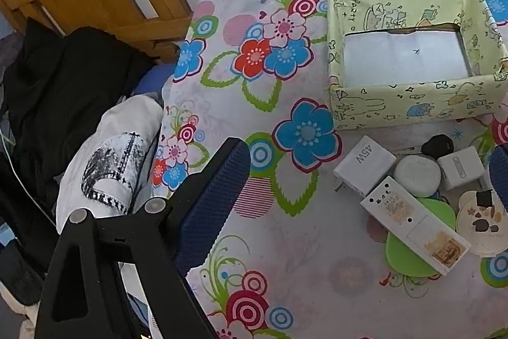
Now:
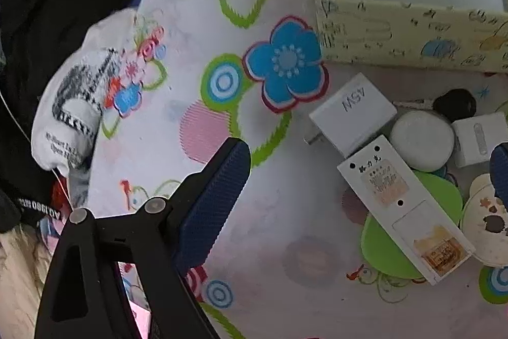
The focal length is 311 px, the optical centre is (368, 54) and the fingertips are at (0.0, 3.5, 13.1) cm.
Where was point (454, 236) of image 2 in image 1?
[453, 237]
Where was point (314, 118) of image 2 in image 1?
[338, 171]
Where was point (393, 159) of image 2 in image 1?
[399, 191]
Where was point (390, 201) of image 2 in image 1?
[402, 220]
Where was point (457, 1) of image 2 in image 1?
[428, 73]
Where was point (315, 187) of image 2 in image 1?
[344, 221]
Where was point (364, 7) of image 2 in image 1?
[365, 92]
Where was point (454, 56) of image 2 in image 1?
[430, 113]
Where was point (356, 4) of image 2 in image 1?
[359, 90]
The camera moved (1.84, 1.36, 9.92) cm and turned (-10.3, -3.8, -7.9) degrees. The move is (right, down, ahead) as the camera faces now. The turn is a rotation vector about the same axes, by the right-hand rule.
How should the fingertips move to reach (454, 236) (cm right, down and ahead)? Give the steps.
In image 1: (453, 237)
Lens distortion: too large to triangulate
Depth ~ 19.5 cm
Right of the camera ~ 6.4 cm
Down from the camera ~ 13.4 cm
From the fingertips = (right, down, depth) - fingertips = (6.4, 13.4, 19.5) - (0.0, 3.5, 13.1) = (6.4, 9.9, 6.4) cm
Between the fingers? no
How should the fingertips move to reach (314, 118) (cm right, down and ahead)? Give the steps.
In image 1: (338, 171)
Lens distortion: small
With the camera's turn undone = (338, 171) rotated by (10.3, 3.8, 7.9) degrees = (348, 107)
Parallax in x = 348 - 314 = 34 px
Pixels from centre = 348 - 368 = -20 px
Depth = (focal length * move right - pixels from centre * move ahead) / parallax = (311 * 1.84 - (-20) * 9.92) / 34 = (572.24 - (-198.4)) / 34 = 770.64 / 34 = 22.7 cm
Right of the camera ~ -4.0 cm
Down from the camera ~ 4.8 cm
From the fingertips = (right, down, depth) - fingertips = (-4.0, 4.8, 22.7) - (0.0, 3.5, 13.1) = (-4.0, 1.3, 9.6) cm
Between the fingers? no
